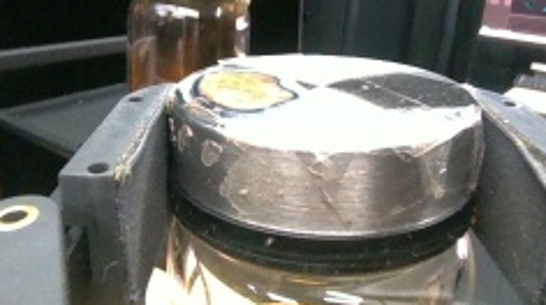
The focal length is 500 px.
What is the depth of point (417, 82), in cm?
10.3
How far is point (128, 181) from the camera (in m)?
0.071
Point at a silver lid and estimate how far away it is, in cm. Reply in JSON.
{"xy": [329, 144], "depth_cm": 7.1}
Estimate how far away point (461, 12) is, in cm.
200.6
